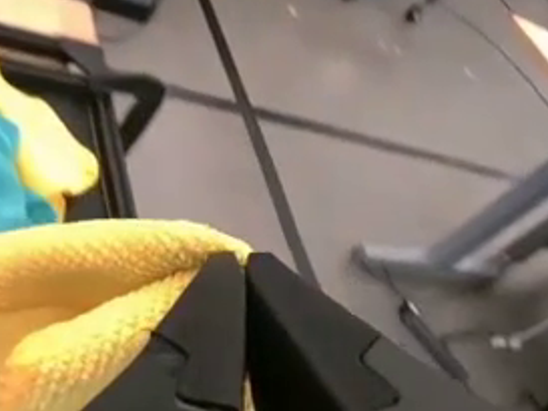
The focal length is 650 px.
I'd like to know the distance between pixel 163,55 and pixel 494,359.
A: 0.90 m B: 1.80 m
B
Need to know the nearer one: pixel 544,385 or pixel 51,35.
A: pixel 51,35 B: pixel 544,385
A
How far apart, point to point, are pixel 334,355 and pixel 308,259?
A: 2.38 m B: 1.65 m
A
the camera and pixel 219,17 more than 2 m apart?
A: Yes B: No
A
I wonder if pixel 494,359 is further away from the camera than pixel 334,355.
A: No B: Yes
B
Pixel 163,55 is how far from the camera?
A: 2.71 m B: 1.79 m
A
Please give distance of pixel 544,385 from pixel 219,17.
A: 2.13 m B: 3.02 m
A
